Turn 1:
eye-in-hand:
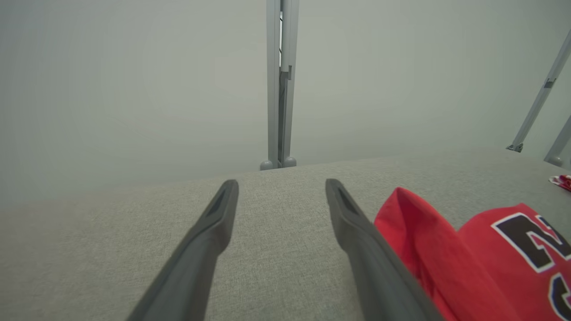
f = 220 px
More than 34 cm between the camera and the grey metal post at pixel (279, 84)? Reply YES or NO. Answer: YES.
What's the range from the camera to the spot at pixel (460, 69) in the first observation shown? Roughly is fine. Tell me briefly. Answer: It's roughly 68 cm from the lens.
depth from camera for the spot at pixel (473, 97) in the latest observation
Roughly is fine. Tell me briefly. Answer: Roughly 75 cm from the viewpoint.
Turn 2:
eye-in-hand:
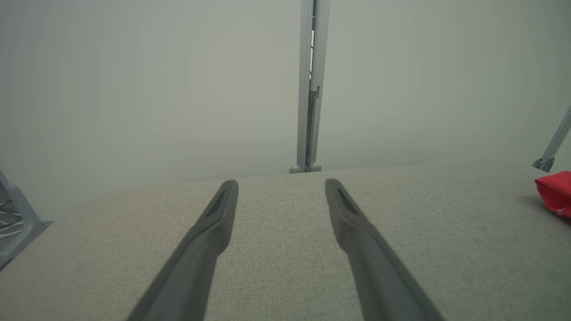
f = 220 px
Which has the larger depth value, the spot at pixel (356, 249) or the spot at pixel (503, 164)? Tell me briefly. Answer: the spot at pixel (503, 164)
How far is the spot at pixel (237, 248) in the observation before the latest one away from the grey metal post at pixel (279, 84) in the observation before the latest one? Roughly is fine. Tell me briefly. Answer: It comes to 48 cm.
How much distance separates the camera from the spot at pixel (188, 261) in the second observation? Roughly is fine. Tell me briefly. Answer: It's 7 cm away.
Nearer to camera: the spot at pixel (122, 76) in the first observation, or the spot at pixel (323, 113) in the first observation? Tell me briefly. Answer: That would be the spot at pixel (122, 76) in the first observation.
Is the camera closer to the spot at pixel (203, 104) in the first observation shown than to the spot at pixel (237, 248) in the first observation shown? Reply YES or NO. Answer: NO.
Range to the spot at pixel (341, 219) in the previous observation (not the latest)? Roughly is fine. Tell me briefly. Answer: 8 cm or so.
